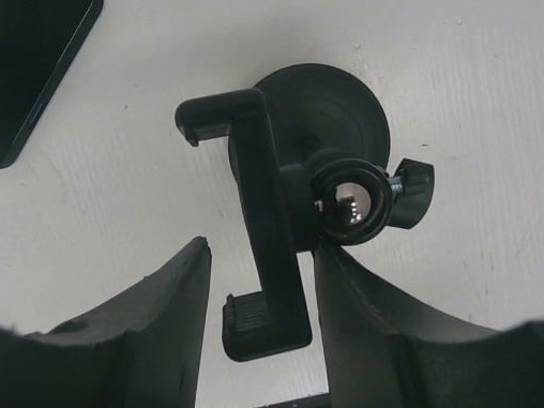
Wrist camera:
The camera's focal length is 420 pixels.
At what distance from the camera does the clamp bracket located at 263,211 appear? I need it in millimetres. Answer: 129 mm
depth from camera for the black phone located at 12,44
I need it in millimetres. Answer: 272 mm
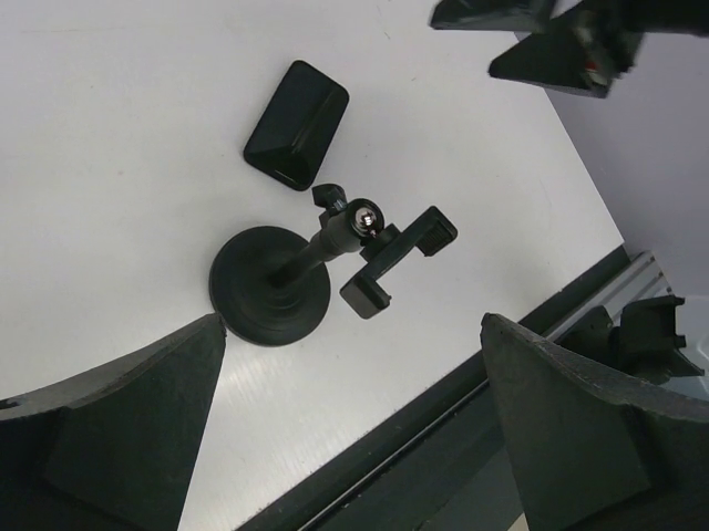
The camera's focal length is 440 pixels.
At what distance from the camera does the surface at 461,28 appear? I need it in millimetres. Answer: 256 mm
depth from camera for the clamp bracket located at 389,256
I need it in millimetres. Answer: 239 mm
